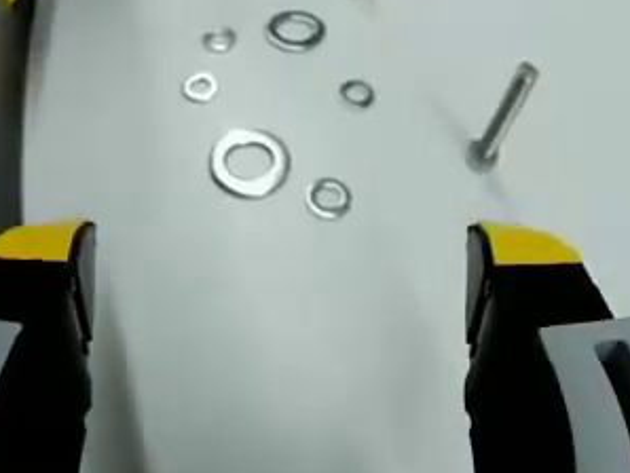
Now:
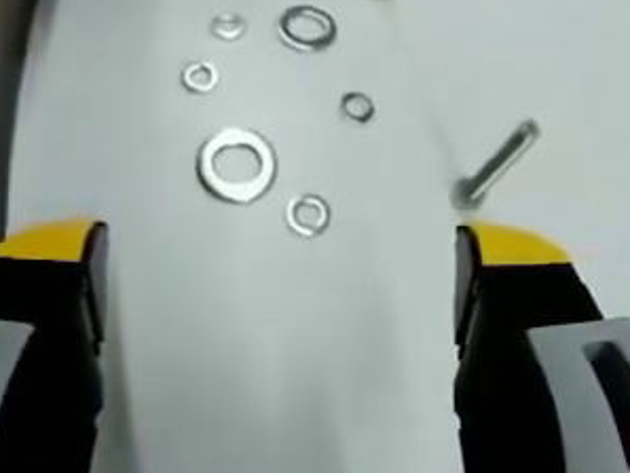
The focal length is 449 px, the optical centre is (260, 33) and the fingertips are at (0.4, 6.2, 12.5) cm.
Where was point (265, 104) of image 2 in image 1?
[267, 104]
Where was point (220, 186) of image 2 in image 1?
[234, 184]
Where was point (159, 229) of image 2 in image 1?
[173, 231]
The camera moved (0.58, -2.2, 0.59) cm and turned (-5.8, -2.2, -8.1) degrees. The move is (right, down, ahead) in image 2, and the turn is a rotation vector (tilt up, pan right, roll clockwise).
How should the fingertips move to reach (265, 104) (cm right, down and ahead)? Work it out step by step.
Same point in image 1: (267, 104)
Lens distortion: small
With the camera's turn undone = (267, 104) rotated by (5.8, 2.2, 8.1) degrees = (277, 60)
Parallax in y = 60 - 104 = -44 px
Pixels from centre = 60 - 33 = 27 px
Depth = (focal length * move down - pixels from centre * move ahead) / parallax = (449 * (-2.2) - 27 * 0.59) / (-44) = (-987.8 - 15.93) / (-44) = -1003.73 / (-44) = 22.8 cm
Right of the camera = (x - centre x) * depth / focal length = (265 - 260) * 22.8 / 449 = 0.3 cm
Down from the camera = (y - centre y) * depth / focal length = (104 - 33) * 22.8 / 449 = 3.6 cm
Offset = (right, down, depth) - fingertips = (0.3, 3.6, 22.8) - (0.4, 6.2, 12.5) = (-0.1, -2.6, 10.3) cm
Would the fingertips close on that exact spot? no
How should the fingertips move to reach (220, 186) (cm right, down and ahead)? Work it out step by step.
Same point in image 1: (234, 184)
Lens distortion: small
With the camera's turn undone = (234, 184) rotated by (5.8, 2.2, 8.1) degrees = (234, 131)
Parallax in y = 131 - 186 = -55 px
Pixels from centre = 131 - 33 = 98 px
Depth = (focal length * move down - pixels from centre * move ahead) / parallax = (449 * (-2.2) - 98 * 0.59) / (-55) = (-987.8 - 57.82) / (-55) = -1045.62 / (-55) = 19.0 cm
Right of the camera: about -1.8 cm
Down from the camera: about 6.8 cm
Offset = (right, down, depth) - fingertips = (-1.8, 6.8, 19.0) - (0.4, 6.2, 12.5) = (-2.2, 0.6, 6.5) cm
Would the fingertips close on that exact spot? no
